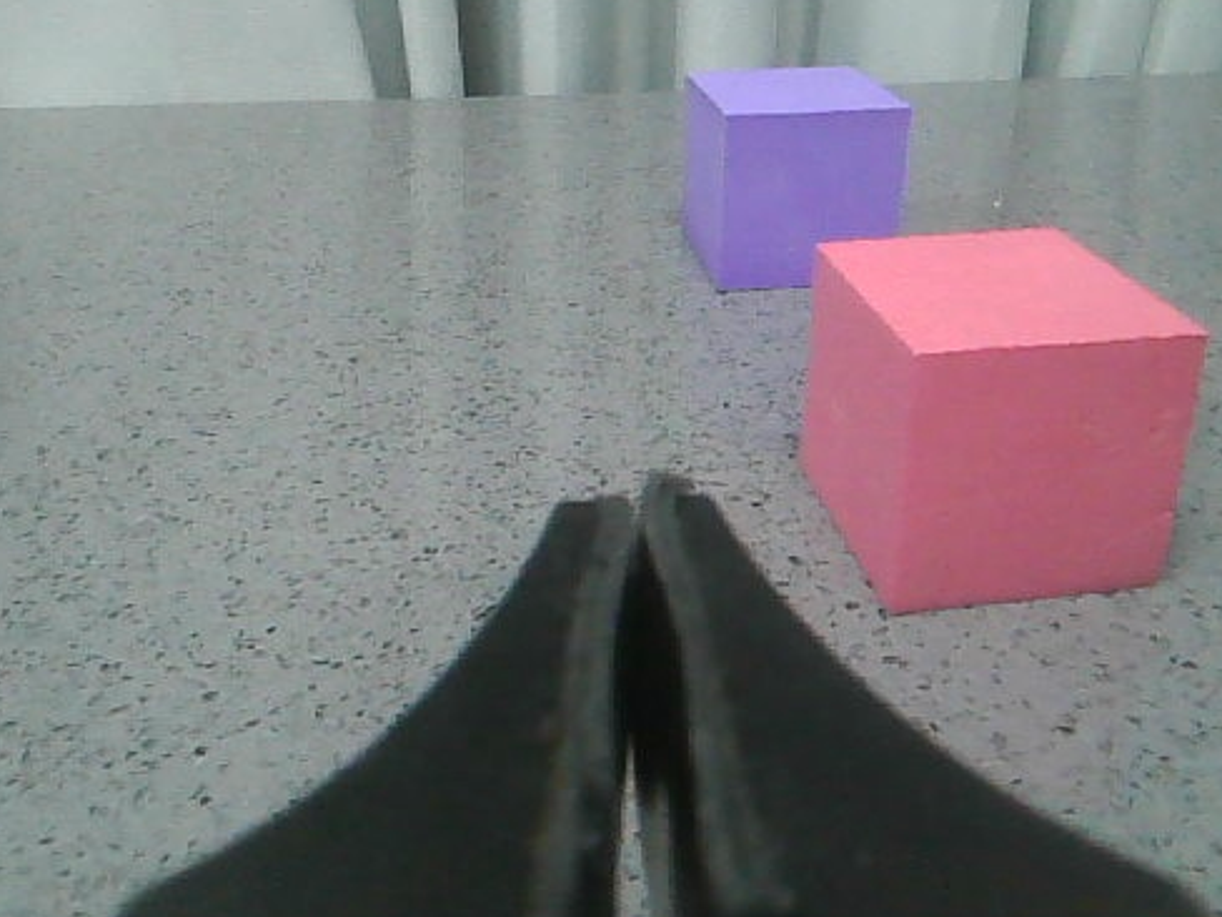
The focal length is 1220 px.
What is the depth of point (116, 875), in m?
0.191
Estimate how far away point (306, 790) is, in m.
0.206
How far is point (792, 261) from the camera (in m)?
0.403
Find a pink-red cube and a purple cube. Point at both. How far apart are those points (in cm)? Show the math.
Pink-red cube: pixel (1005, 387), depth ≈ 23.3 cm
Purple cube: pixel (792, 149), depth ≈ 38.7 cm
Gap across the image ≈ 6.6 cm
Depth gap = 38.7 - 23.3 = 15.4 cm
Total distance = √(gap across the image² + depth gap²) = √(6.6² + 15.4²) = 16.8 cm
